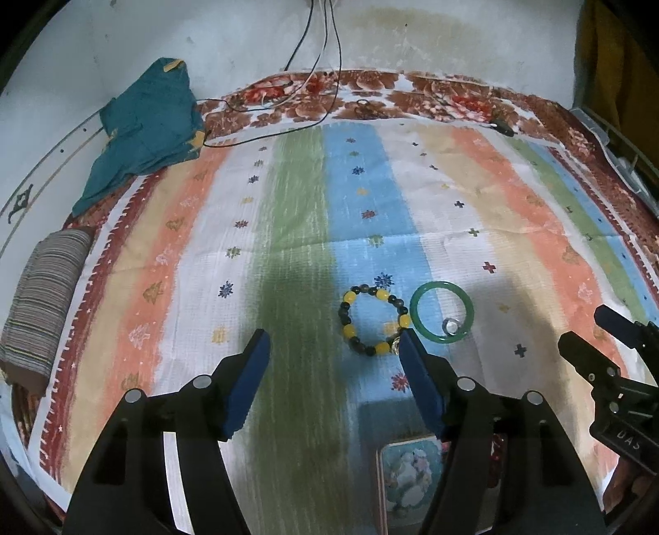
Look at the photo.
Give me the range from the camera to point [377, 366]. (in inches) 9.1 inches
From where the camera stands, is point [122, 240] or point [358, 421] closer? point [358, 421]
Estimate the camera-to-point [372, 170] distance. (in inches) 16.5 inches
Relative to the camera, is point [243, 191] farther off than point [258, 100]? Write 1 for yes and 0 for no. 0
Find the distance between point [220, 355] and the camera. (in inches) 9.4 inches
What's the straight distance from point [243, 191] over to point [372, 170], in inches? 9.1 inches
